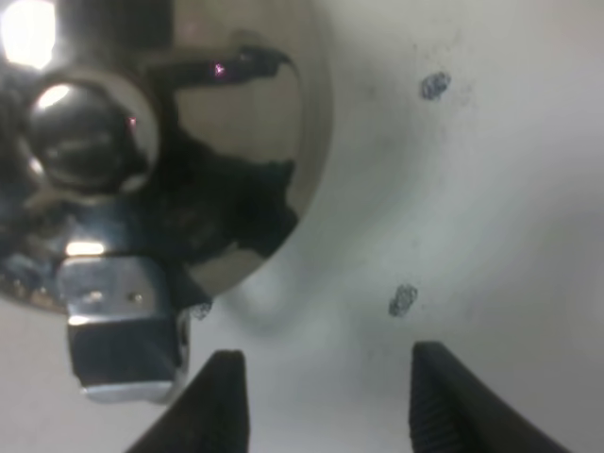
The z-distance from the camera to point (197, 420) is 8.8 centimeters.
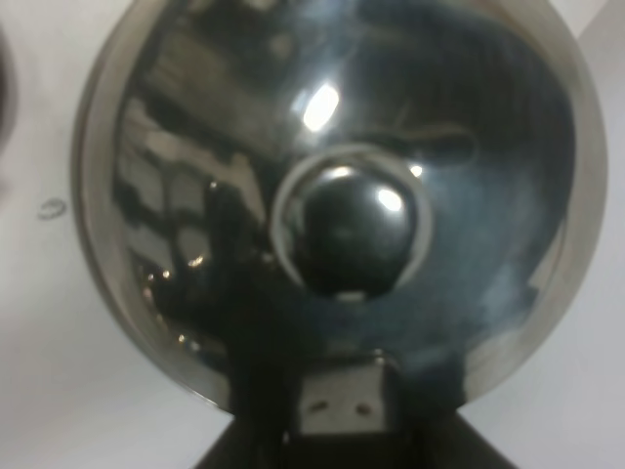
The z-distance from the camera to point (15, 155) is 19.8 centimeters.
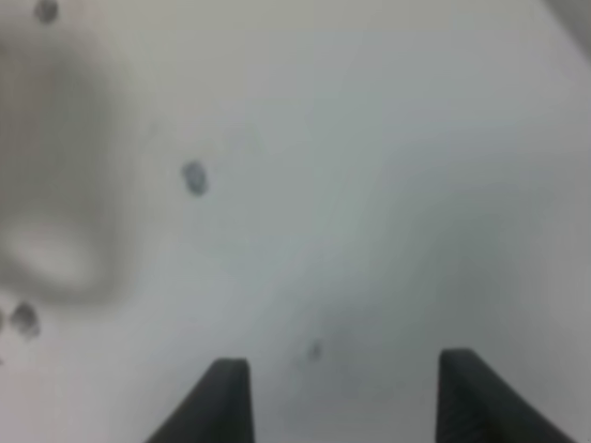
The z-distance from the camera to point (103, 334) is 21.3 centimeters.
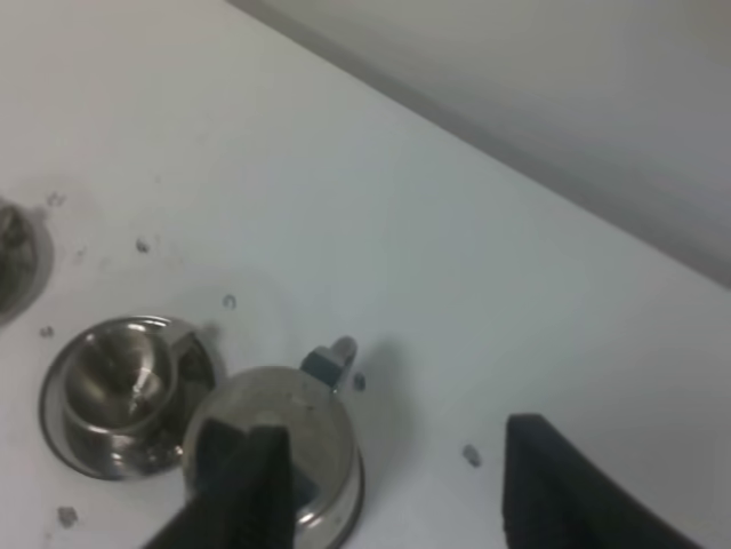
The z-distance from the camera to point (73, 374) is 36.2 centimeters.
